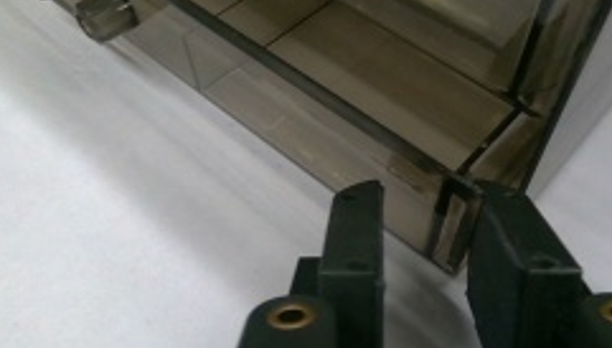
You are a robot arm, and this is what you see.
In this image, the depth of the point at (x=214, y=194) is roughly 13 cm.
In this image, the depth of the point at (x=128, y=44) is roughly 16 cm.
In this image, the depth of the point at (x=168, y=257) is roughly 12 cm.
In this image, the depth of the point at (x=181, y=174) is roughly 14 cm.
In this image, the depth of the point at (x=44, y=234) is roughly 13 cm.
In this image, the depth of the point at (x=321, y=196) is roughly 13 cm.
